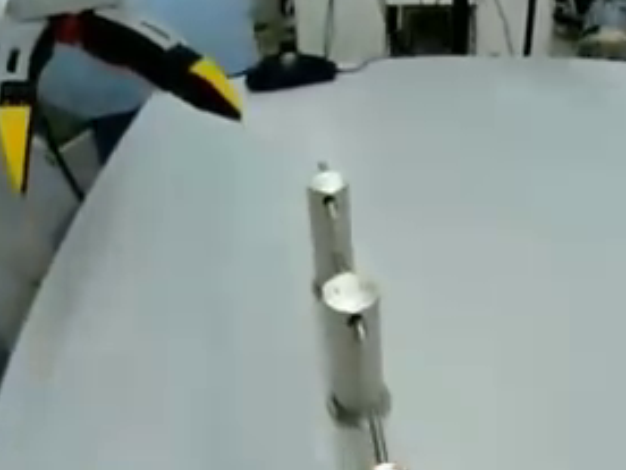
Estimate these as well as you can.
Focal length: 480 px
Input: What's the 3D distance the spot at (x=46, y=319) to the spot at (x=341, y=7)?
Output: approx. 197.1cm
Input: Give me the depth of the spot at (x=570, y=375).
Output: approx. 18.8cm
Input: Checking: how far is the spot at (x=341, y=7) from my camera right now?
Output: approx. 192.0cm
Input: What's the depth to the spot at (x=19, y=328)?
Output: approx. 28.4cm
